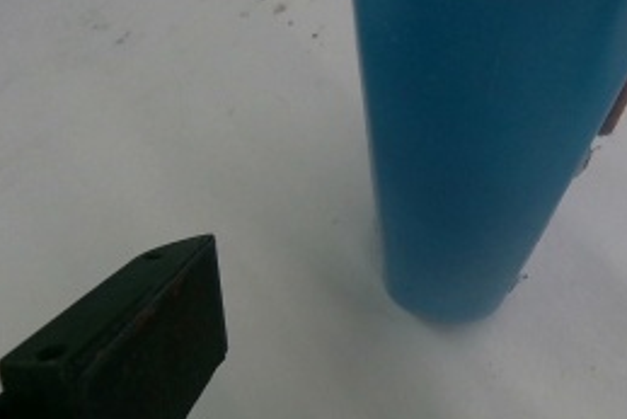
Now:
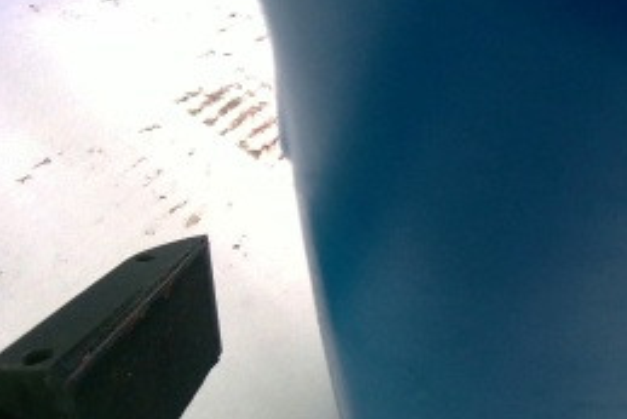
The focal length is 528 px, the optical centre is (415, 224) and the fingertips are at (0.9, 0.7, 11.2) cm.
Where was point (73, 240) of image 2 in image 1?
[184, 13]
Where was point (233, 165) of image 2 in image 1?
out of view
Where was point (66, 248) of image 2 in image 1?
[178, 19]
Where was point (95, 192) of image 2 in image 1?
out of view
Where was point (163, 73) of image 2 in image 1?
out of view
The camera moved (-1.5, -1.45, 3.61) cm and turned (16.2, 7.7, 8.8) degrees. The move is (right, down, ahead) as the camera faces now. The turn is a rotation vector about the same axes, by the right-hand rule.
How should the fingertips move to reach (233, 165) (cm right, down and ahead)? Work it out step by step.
In image 1: out of view, so can't triangulate
Depth ~ 22.4 cm
Right of the camera = (x - centre x) * depth / focal length = (233 - 415) * 22.4 / 528 = -7.7 cm
Down from the camera = (y - centre y) * depth / focal length = (165 - 224) * 22.4 / 528 = -2.5 cm
From the fingertips = (right, down, depth) - fingertips = (-7.7, -2.5, 22.4) - (0.9, 0.7, 11.2) = (-8.6, -3.2, 11.2) cm
Would closing now pinch that exact spot? no
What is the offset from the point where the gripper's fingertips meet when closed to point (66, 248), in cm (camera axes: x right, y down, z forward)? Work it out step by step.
In image 1: (178, 19)
Lens distortion: small
Corrected for the turn = (178, 19) rotated by (-16.2, -7.7, -8.8) degrees = (85, 212)
Shift in y = 212 - 248 = -36 px
Pixels from centre = 212 - 224 = -12 px
Depth = (focal length * move down - pixels from centre * move ahead) / shift = (528 * (-1.45) - (-12) * 3.61) / (-36) = (-765.6 - (-43.32)) / (-36) = -722.28 / (-36) = 20.1 cm
Right of the camera = (x - centre x) * depth / focal length = (66 - 415) * 20.1 / 528 = -13.3 cm
Down from the camera = (y - centre y) * depth / focal length = (248 - 224) * 20.1 / 528 = 0.9 cm
From the fingertips = (right, down, depth) - fingertips = (-13.3, 0.9, 20.1) - (0.9, 0.7, 11.2) = (-14.2, 0.2, 8.9) cm
Would closing now pinch that exact spot? no
